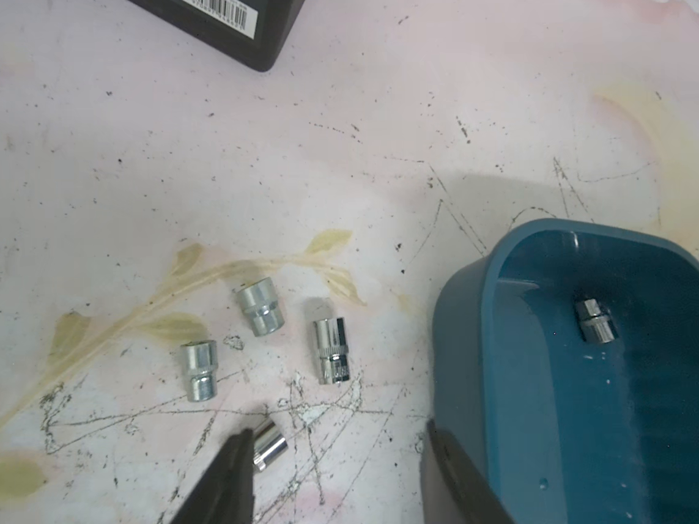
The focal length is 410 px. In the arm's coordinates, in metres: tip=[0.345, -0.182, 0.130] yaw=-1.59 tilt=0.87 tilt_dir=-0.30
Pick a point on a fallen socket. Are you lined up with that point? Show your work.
Fallen socket: at (268, 447)
Spot straight below the gripper: (267, 422)
Gap right in the picture ≈ 0.001 m
Gap up in the picture ≈ -0.009 m
Picture right, in the arm's axes = (cos(yaw), sin(yaw)) = (cos(-1.59), sin(-1.59)) = (-0.019, -1.000)
Picture up, in the arm's axes = (-sin(yaw), cos(yaw)) = (1.000, -0.019)
Move = gap right × picture right + gap up × picture up = 0.001 × (-0.019, -1.000) + (-0.009) × (1.000, -0.019) = (-0.009, -0.001) m
Goal = tip + move = (0.345, -0.182) + (-0.009, -0.001) = (0.336, -0.183) m
Distance to move = √((-0.009)² + (-0.001)²) = 0.009 m
Lined up (within 0.02 m)? 0.009 < 0.02, so yes
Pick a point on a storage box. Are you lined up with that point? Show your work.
Storage box: at (618, 437)
Spot straight below the gripper: (267, 422)
Gap right in the picture ≈ 0.214 m
Gap up in the picture ≈ -0.013 m
Picture right, in the arm's axes = (cos(yaw), sin(yaw)) = (cos(-1.59), sin(-1.59)) = (-0.019, -1.000)
Picture up, in the arm's axes = (-sin(yaw), cos(yaw)) = (1.000, -0.019)
Move = gap right × picture right + gap up × picture up = 0.214 × (-0.019, -1.000) + (-0.013) × (1.000, -0.019) = (-0.017, -0.214) m
Goal = tip + move = (0.345, -0.182) + (-0.017, -0.214) = (0.328, -0.396) m
Distance to move = √((-0.017)² + (-0.214)²) = 0.215 m
Lined up (within 0.02 m)? 0.215 ≥ 0.02, so no
